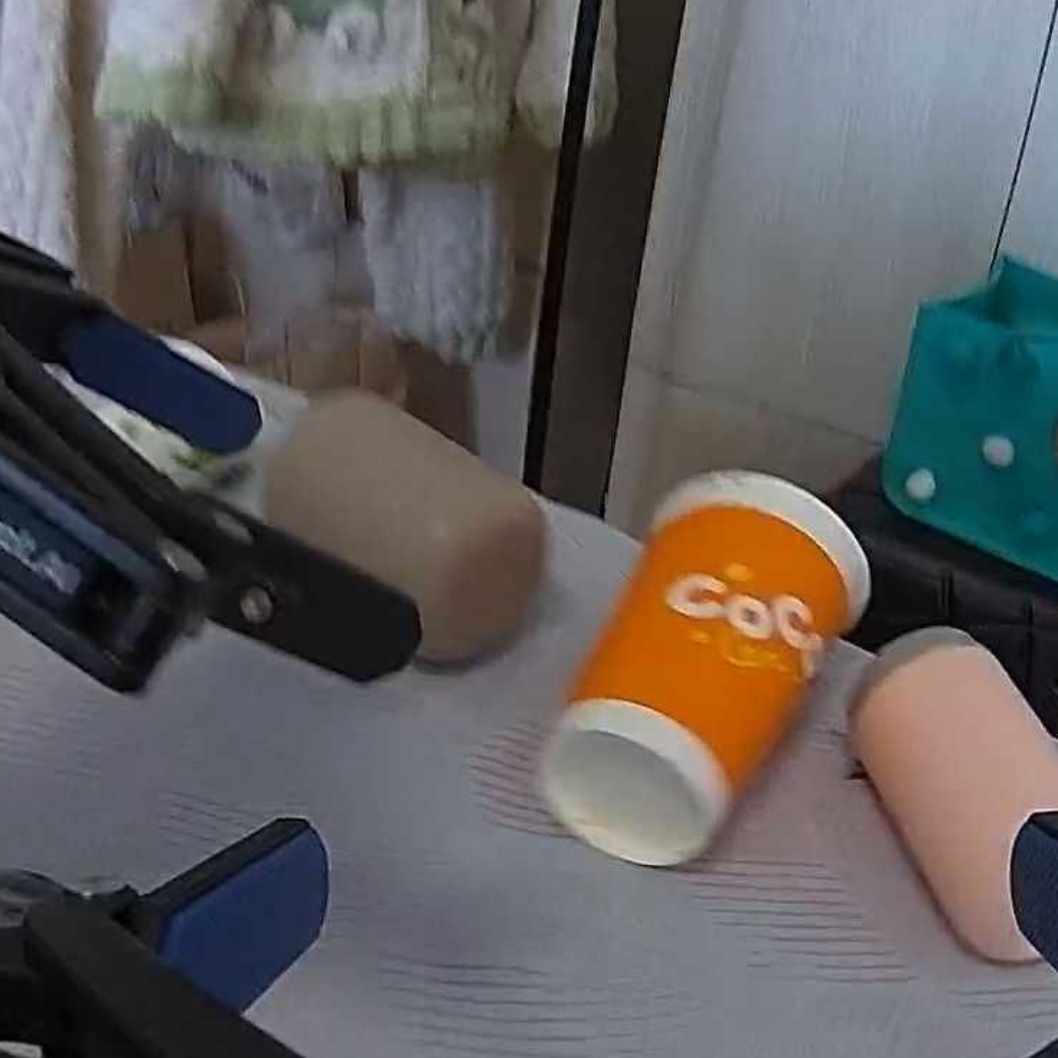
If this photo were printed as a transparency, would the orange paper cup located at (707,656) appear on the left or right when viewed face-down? Left.
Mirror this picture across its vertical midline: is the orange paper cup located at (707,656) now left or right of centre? Left.
